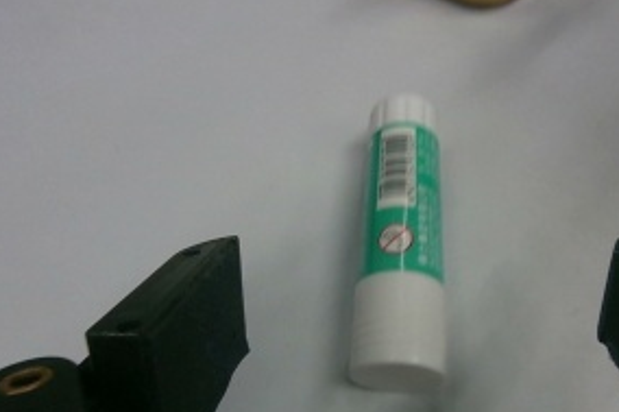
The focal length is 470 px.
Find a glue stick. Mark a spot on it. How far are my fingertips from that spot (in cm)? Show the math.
Where the fingertips would meet: pixel (422, 276), depth ≈ 11.2 cm
Glue stick: pixel (399, 328), depth ≈ 11.8 cm
Ahead = object depth - fingertip depth = 11.8 - 11.2 = 0.6 cm
Right of the fingertips ≈ -0.5 cm
Down from the fingertips ≈ 1.3 cm
Total distance = √(ahead² + right² + down²) = √(0.6² + (-0.5)² + 1.3²) = 1.5 cm
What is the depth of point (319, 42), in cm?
21.0
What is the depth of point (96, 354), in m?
0.07
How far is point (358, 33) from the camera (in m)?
0.21
